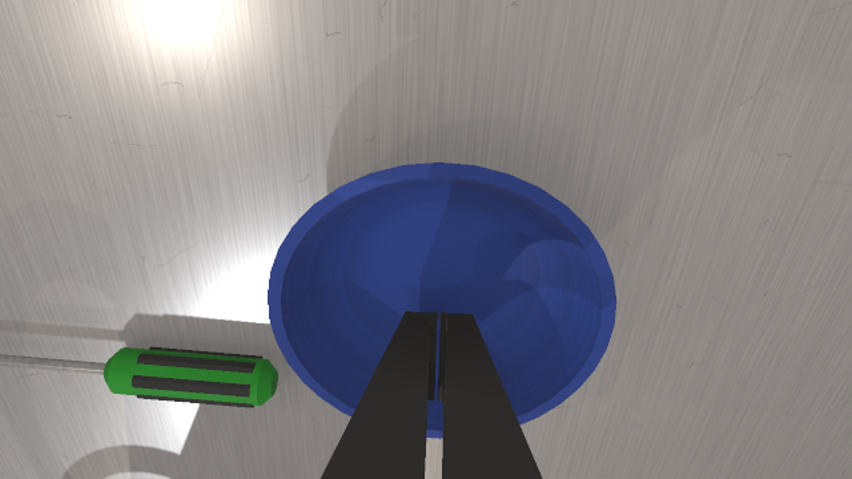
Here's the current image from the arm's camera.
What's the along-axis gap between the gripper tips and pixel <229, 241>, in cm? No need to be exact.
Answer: 1 cm
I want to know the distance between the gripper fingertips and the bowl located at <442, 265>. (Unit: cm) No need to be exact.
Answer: 2 cm
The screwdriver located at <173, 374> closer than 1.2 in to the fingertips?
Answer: no
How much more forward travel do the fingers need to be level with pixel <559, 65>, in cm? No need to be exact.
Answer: 1 cm
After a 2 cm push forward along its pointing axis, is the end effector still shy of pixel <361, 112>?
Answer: no
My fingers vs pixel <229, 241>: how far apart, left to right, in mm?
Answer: 55 mm left
